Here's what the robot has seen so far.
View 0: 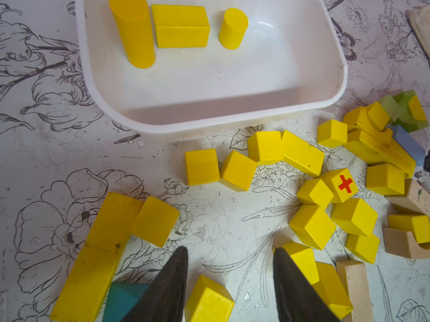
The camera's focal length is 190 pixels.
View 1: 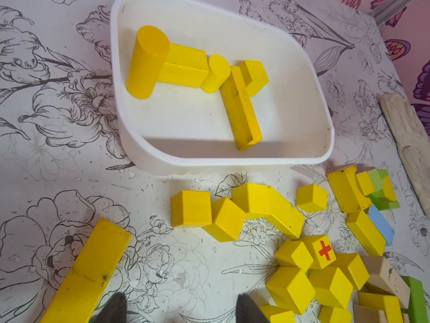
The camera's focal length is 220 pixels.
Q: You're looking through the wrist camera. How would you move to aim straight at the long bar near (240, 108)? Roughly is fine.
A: Right: 7 cm; up: 4 cm
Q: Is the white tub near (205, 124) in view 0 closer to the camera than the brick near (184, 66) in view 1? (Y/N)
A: Y
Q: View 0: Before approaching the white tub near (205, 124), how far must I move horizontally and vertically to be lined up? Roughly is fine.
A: Left: 2 cm; up: 4 cm
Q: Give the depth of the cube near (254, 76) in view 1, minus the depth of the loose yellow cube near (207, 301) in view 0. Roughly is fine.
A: 13 cm
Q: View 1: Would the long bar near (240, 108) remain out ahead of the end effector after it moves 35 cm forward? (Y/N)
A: N
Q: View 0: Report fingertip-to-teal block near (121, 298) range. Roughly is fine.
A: 12 cm
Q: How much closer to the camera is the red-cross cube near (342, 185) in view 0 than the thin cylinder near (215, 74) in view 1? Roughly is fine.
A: 4 cm
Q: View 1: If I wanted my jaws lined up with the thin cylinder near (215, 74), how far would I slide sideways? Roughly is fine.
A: Right: 4 cm
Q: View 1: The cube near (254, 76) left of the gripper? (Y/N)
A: N
